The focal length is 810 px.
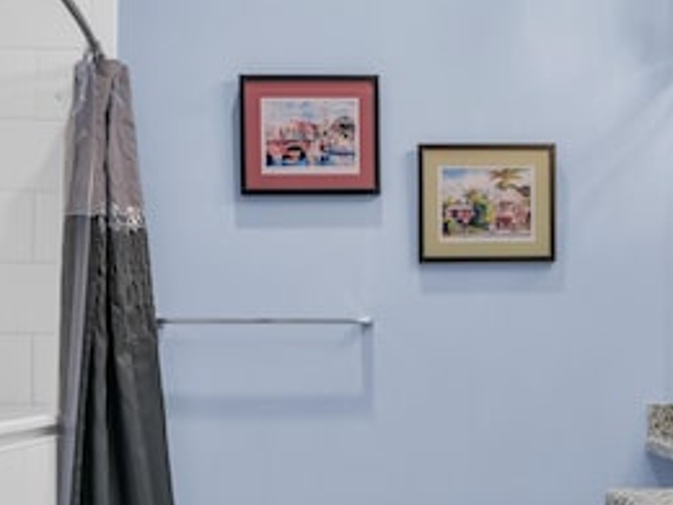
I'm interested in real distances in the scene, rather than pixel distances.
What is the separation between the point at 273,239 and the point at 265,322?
8.8 inches

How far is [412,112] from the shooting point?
7.26 feet

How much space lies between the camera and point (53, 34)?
225cm

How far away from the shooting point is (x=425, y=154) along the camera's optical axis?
218cm

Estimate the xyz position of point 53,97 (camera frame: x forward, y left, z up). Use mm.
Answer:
(2229, 717, 384)

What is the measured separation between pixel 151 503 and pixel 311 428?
0.46m

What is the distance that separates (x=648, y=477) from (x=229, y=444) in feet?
3.69

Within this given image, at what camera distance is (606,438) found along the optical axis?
6.83 feet

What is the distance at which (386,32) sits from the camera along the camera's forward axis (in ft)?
7.36

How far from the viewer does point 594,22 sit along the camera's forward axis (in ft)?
7.26

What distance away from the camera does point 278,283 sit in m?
2.18

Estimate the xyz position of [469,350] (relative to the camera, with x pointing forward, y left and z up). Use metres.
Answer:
(2.13, -0.36, -0.26)

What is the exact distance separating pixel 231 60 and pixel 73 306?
78 centimetres

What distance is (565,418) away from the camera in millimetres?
2094

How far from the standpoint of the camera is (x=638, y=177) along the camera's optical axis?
2.17m

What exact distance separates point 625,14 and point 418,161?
682 millimetres

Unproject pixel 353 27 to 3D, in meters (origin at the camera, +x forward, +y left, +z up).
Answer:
(2.25, -0.05, 0.58)

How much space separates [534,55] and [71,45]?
120 cm
